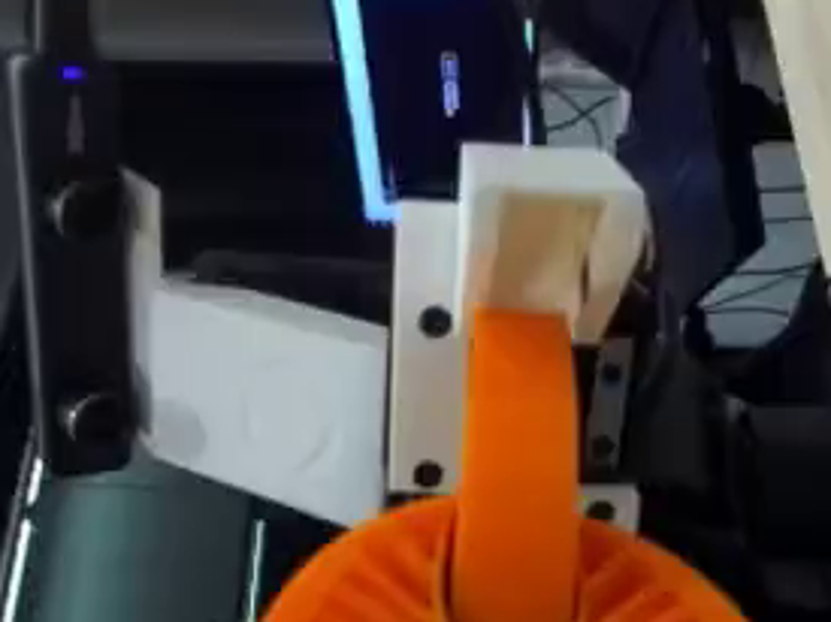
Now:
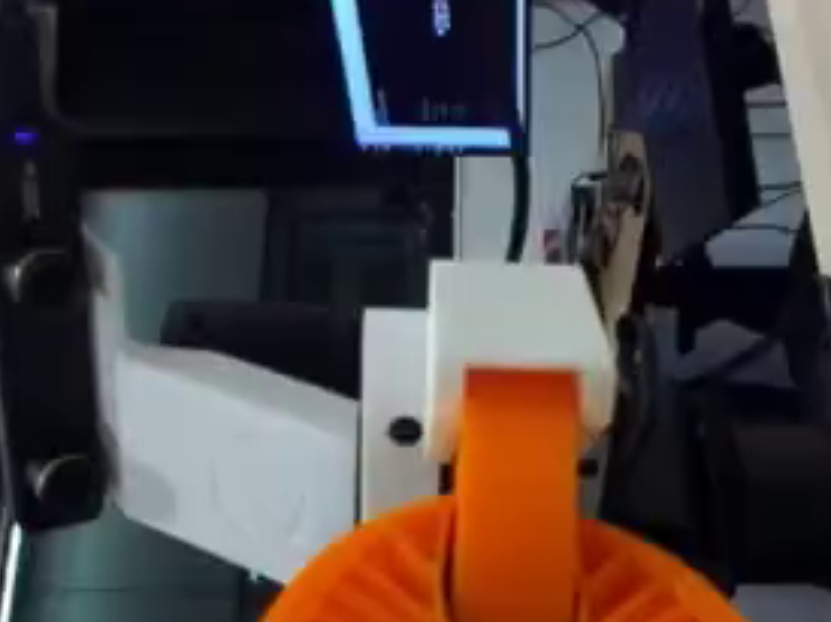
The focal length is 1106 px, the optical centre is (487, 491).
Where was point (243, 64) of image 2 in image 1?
[255, 149]
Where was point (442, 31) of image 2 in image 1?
[451, 111]
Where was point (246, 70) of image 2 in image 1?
[258, 154]
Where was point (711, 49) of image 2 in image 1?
[716, 100]
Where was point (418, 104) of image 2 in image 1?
[426, 181]
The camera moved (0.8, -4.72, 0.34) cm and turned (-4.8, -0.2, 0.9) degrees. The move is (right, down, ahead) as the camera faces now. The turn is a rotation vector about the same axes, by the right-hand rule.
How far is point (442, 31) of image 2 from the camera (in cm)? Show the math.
Same point in image 1: (451, 111)
Lens distortion: small
With the camera's turn undone = (451, 111) rotated by (4.8, 0.2, -0.9) degrees = (447, 5)
Disparity in y = 5 - 31 = -26 px
Pixels from centre = 5 - 491 = -486 px
Depth = (focal length · move down - pixels from centre · move ahead) / disparity = (1106 · (-4.72) - (-486) · 0.34) / (-26) = (-5220.32 - (-165.24)) / (-26) = -5055.08 / (-26) = 194.4 cm
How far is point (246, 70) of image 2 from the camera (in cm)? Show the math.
Same point in image 1: (258, 154)
Lens distortion: small
With the camera's turn undone = (258, 154) rotated by (4.8, 0.2, -0.9) degrees = (249, 54)
Disparity in y = 54 - 70 = -16 px
Pixels from centre = 54 - 491 = -437 px
Depth = (focal length · move down - pixels from centre · move ahead) / disparity = (1106 · (-4.72) - (-437) · 0.34) / (-16) = (-5220.32 - (-148.58)) / (-16) = -5071.74 / (-16) = 317.0 cm
